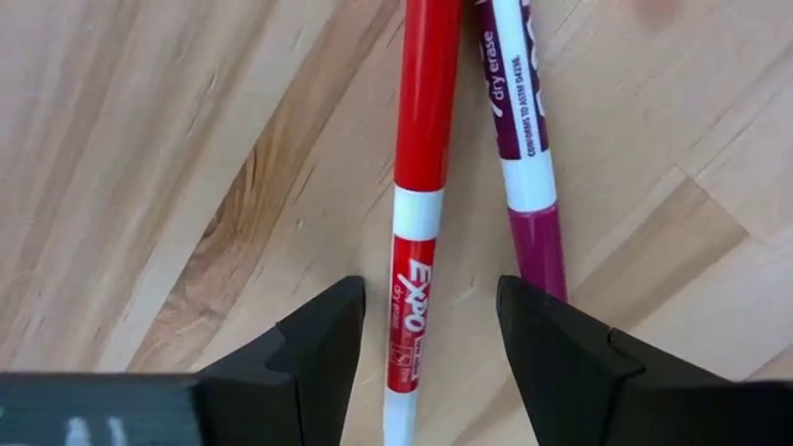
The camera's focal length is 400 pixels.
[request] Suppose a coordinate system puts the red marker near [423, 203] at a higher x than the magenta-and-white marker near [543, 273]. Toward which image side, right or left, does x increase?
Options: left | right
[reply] left
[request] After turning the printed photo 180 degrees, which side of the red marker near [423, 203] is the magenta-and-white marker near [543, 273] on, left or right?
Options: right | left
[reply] left
